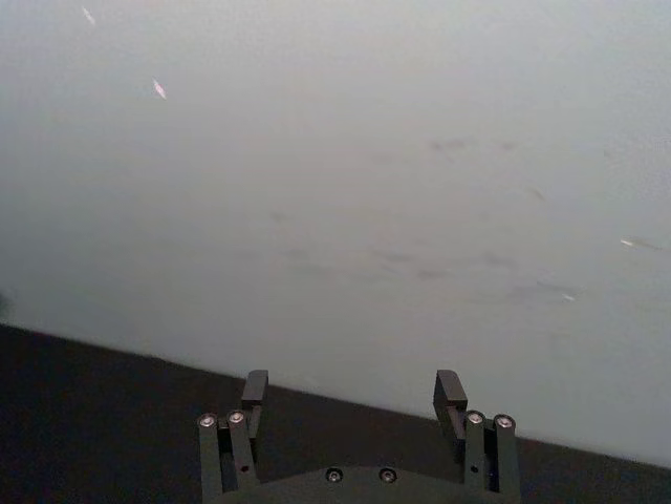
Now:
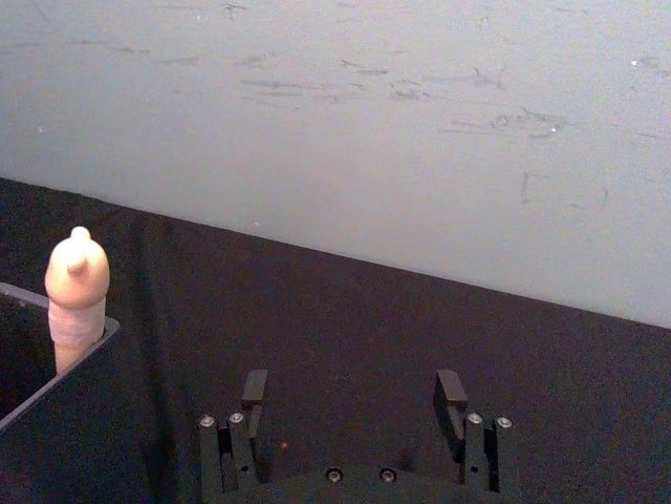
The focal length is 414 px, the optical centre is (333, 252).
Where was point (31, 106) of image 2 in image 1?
[120, 289]
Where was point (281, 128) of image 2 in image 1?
[325, 302]
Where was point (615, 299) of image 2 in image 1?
out of view
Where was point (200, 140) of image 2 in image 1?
[257, 312]
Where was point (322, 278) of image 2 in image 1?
[374, 439]
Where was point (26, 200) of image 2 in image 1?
[113, 367]
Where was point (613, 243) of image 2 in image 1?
[654, 394]
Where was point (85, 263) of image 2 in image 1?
out of view
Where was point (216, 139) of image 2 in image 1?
[271, 311]
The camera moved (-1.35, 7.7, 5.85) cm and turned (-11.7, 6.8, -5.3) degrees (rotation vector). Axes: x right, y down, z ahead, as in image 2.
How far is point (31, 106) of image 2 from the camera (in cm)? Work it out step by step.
In image 1: (120, 289)
Lens distortion: small
Corrected for the turn = (120, 289) rotated by (11.7, -6.8, 5.3) degrees = (53, 180)
Shift in y = 180 - 106 = 74 px
Pixels from centre = 180 - 252 = -72 px
Depth = (focal length * move down - pixels from centre * move ahead) / shift = (414 * 7.7 - (-72) * 5.85) / 74 = (3187.8 - (-421.2)) / 74 = 3609 / 74 = 48.8 cm
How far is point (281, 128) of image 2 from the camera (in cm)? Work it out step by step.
In image 1: (325, 302)
Lens distortion: small
Corrected for the turn = (325, 302) rotated by (11.7, -6.8, 5.3) degrees = (275, 214)
Shift in y = 214 - 128 = 86 px
Pixels from centre = 214 - 252 = -38 px
Depth = (focal length * move down - pixels from centre * move ahead) / shift = (414 * 7.7 - (-38) * 5.85) / 86 = (3187.8 - (-222.3)) / 86 = 3410.1 / 86 = 39.7 cm
